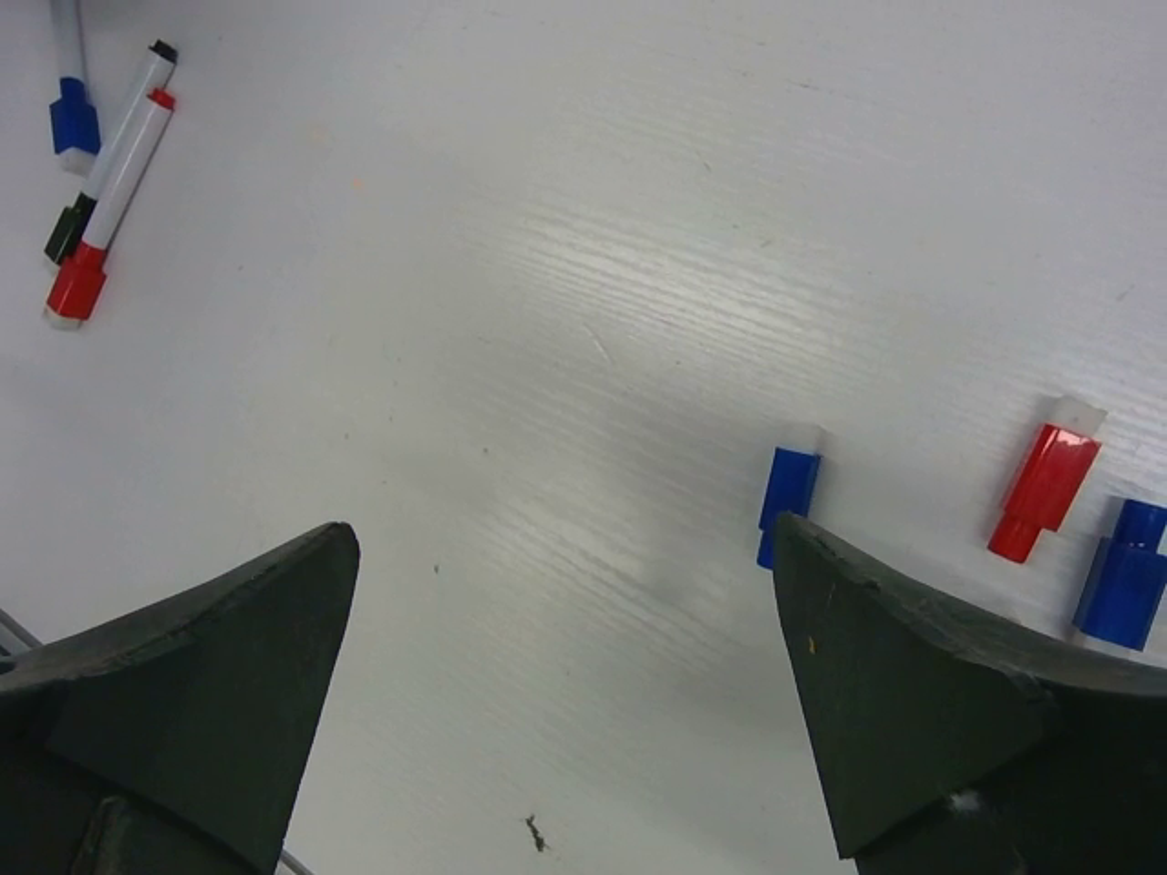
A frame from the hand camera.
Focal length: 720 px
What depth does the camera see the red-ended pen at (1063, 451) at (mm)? Approximately 163 mm.
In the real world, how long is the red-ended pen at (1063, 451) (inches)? Approximately 1.5 in.
